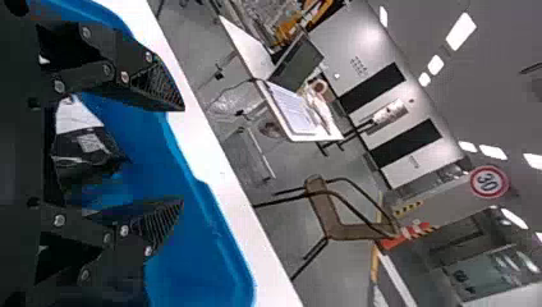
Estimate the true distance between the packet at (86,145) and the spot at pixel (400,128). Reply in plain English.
The real-world distance between the packet at (86,145) and the spot at pixel (400,128) is approximately 1018.2 centimetres.
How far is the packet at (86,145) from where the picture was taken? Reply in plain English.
From the viewpoint of this photo, the packet at (86,145) is 21.9 centimetres away.
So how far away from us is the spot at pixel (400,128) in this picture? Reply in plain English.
The spot at pixel (400,128) appears at a camera distance of 936.8 centimetres.
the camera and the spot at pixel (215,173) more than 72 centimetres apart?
No
